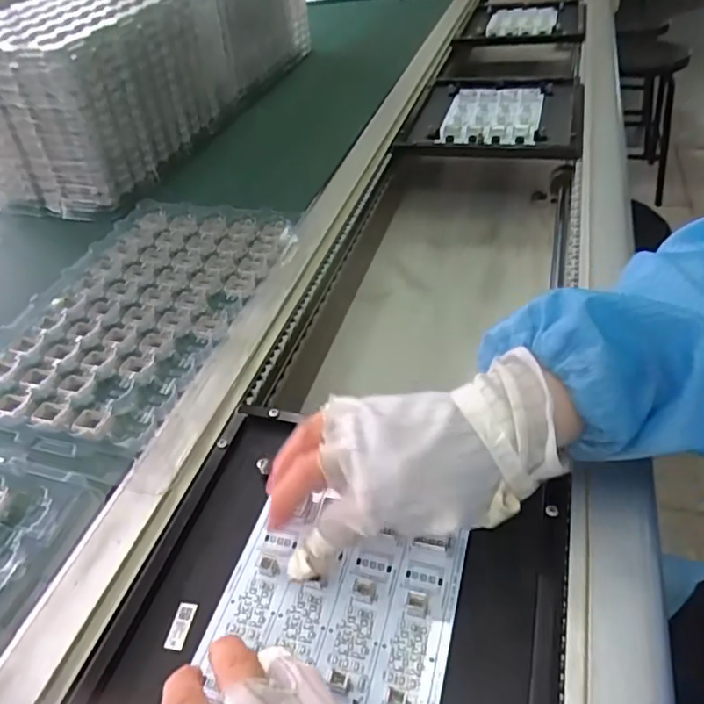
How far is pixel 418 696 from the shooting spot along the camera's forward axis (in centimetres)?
28.8

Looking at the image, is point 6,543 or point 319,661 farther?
point 6,543

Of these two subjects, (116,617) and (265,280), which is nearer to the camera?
(116,617)

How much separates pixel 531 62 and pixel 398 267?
100.9 centimetres

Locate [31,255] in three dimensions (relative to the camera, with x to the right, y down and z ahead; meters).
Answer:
(-0.338, -0.101, 0.597)

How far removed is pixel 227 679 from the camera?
23.4 cm

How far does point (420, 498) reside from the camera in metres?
0.289

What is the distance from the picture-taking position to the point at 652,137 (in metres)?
2.238

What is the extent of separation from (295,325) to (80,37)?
374 mm

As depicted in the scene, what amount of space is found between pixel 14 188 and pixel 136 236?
21.2 cm

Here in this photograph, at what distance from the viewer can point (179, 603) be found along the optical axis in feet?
1.094

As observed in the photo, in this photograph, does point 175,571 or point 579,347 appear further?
point 175,571

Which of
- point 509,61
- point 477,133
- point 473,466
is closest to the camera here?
point 473,466

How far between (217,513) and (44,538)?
105mm

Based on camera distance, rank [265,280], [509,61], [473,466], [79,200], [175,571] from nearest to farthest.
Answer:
[473,466] → [175,571] → [265,280] → [79,200] → [509,61]

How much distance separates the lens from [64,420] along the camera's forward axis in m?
0.411

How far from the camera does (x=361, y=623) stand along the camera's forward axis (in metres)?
0.318

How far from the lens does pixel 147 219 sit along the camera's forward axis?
0.619m

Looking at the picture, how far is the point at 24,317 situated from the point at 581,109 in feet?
2.495

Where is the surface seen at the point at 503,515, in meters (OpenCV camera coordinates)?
(0.077, 0.084, 0.296)

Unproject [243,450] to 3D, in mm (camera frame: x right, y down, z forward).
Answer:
(-77, 70, 405)

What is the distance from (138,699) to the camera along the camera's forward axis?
0.965ft

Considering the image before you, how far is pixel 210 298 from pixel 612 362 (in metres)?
0.347
